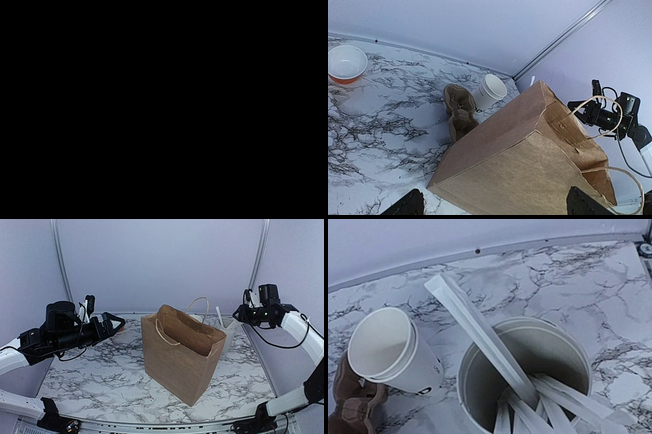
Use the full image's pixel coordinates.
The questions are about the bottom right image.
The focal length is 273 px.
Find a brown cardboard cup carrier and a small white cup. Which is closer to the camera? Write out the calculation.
Brown cardboard cup carrier: at (349, 432), depth: about 38.8 cm
Small white cup: at (416, 374), depth: about 32.0 cm
Compare the depths: 32.0 < 38.8
Closer: small white cup
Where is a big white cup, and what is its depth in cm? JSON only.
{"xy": [480, 396], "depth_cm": 24.1}
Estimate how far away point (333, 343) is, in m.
0.503
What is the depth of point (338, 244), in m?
0.485
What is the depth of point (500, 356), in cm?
23.3
